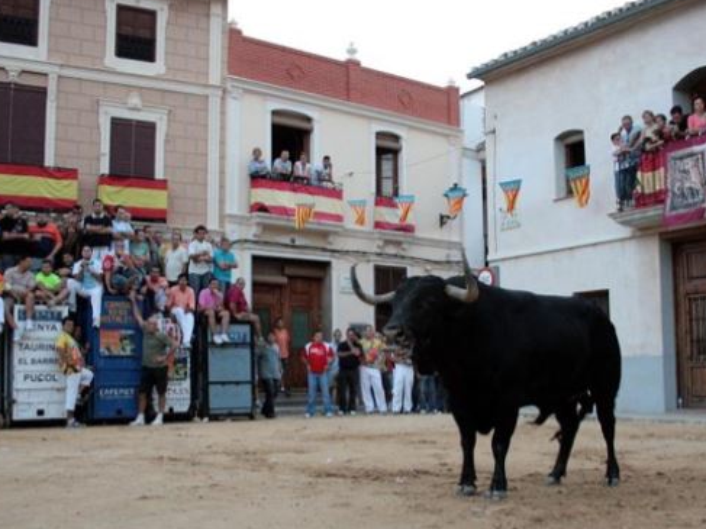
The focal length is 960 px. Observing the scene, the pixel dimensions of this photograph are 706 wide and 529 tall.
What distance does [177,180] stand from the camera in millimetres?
25176

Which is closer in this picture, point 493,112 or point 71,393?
point 71,393

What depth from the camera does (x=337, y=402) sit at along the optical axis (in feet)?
75.2

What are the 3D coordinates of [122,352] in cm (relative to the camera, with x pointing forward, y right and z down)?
(1732, -418, 160)

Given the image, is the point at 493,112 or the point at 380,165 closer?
the point at 493,112

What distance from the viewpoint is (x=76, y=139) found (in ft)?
78.4

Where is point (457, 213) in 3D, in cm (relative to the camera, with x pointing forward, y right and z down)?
(2989, 326, -159)

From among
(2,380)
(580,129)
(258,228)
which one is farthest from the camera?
(258,228)

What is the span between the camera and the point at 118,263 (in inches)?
680

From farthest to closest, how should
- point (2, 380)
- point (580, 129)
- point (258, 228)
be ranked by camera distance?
point (258, 228) → point (580, 129) → point (2, 380)

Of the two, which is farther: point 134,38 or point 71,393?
point 134,38

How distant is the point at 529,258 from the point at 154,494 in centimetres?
1620

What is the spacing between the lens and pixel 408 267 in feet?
98.4

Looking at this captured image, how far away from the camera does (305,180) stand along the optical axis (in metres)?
27.0

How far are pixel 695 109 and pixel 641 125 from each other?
4.97 ft

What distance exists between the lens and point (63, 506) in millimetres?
6808

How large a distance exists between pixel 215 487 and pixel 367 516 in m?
1.98

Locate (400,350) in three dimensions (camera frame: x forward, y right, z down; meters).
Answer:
(7.49, 0.37, 0.67)

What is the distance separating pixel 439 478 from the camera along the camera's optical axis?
340 inches

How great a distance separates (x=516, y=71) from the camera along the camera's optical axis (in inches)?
915

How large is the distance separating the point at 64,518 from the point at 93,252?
12.1 m

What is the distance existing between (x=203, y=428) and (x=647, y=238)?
9.82 meters

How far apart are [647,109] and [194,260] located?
990 centimetres
